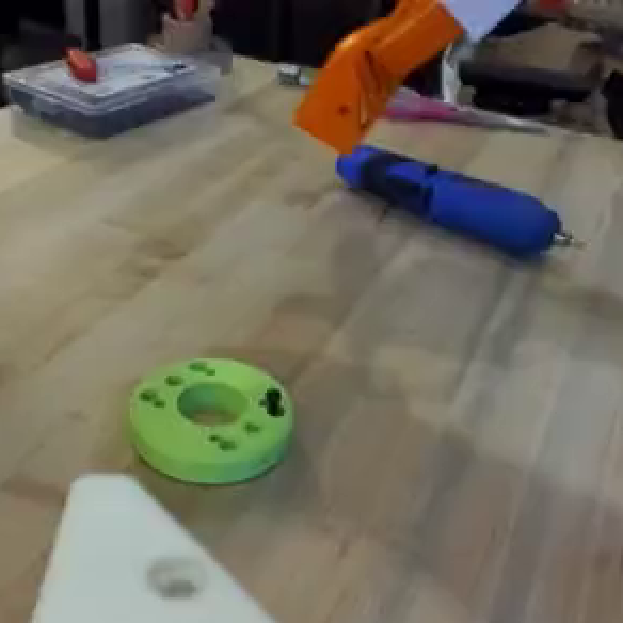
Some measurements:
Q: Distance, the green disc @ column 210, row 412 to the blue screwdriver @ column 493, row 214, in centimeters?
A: Around 31.7 centimeters
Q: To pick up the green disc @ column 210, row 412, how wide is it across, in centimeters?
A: Around 8.5 centimeters
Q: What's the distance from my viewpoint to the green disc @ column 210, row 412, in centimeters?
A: Around 43.7 centimeters
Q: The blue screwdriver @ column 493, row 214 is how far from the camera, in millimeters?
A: Around 618 millimeters
